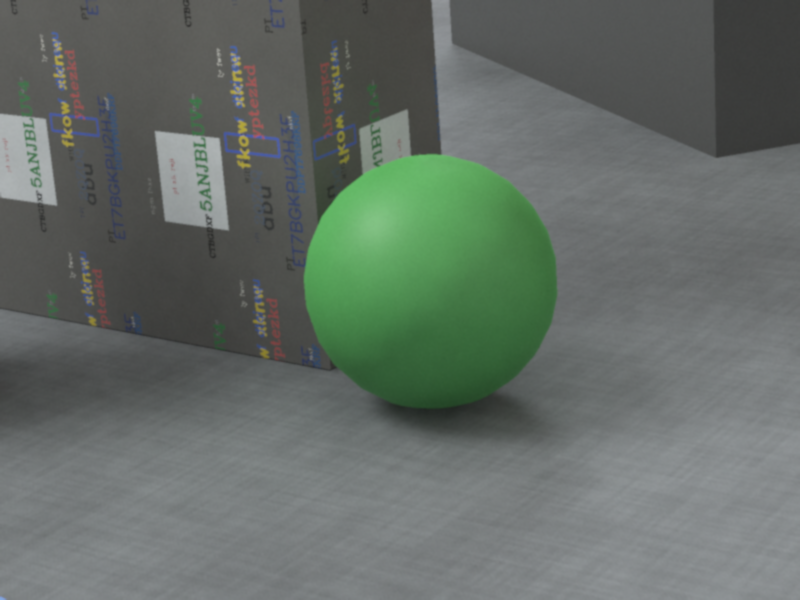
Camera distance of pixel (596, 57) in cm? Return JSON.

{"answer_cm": 82.2}

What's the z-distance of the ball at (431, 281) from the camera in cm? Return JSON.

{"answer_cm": 48.7}

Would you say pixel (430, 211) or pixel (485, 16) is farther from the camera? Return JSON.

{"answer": "pixel (485, 16)"}

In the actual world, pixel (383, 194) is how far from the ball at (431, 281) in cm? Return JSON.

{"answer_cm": 2.8}

